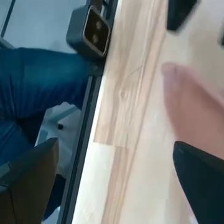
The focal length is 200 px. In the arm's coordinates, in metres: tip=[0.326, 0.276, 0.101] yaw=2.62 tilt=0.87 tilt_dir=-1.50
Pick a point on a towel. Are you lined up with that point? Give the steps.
Towel: at (222, 118)
Spot straight below the gripper: (167, 162)
Gap right in the picture ≈ 0.051 m
Gap up in the picture ≈ 0.035 m
Picture right, in the arm's axes = (cos(yaw), sin(yaw)) = (cos(2.62), sin(2.62)) = (-0.867, 0.498)
Picture up, in the arm's axes = (-sin(yaw), cos(yaw)) = (-0.498, -0.867)
Move = gap right × picture right + gap up × picture up = 0.051 × (-0.867, 0.498) + 0.035 × (-0.498, -0.867) = (-0.062, -0.005) m
New position = tip + move = (0.326, 0.276) + (-0.062, -0.005) = (0.264, 0.271) m
Length of the move = √((-0.062)² + (-0.005)²) = 0.062 m
Lined up (within 0.02 m)? 0.062 ≥ 0.02, so no
